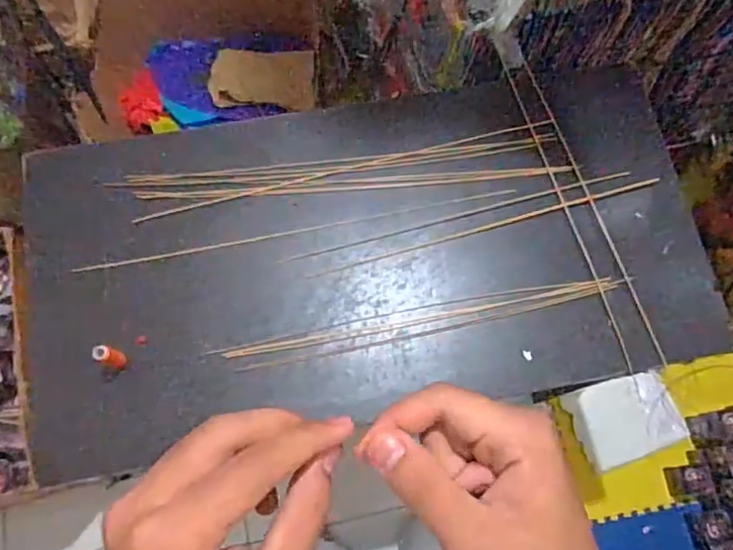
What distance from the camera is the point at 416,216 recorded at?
2.444 feet

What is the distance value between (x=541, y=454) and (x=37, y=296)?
626 millimetres

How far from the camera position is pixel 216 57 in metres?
1.49

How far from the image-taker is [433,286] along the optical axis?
28.55 inches

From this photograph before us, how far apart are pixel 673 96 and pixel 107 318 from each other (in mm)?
1064

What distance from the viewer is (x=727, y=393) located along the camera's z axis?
137.7 centimetres

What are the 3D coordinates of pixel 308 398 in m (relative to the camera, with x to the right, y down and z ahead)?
(-0.064, 0.137, 0.679)

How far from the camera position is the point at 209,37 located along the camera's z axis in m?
1.56

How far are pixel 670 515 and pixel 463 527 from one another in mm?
1291

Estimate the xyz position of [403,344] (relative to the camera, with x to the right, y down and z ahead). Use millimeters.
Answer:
(42, 80, 698)

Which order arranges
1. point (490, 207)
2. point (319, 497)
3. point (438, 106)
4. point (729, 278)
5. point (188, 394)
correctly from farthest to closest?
point (729, 278), point (438, 106), point (490, 207), point (188, 394), point (319, 497)

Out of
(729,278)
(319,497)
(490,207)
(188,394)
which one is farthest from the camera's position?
(729,278)

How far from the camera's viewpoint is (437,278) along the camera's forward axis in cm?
72.8

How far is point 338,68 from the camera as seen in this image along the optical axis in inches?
58.06

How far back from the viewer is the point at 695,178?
1392 mm

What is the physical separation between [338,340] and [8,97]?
570 millimetres

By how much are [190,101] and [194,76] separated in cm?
8.2

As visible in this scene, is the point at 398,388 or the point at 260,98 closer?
the point at 398,388

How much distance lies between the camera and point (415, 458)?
0.27 meters

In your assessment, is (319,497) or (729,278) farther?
(729,278)

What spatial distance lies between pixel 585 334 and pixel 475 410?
1.541 feet

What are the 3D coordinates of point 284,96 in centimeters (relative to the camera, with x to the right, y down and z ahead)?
(-19.7, -42.9, 146.1)

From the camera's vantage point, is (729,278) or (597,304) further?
(729,278)
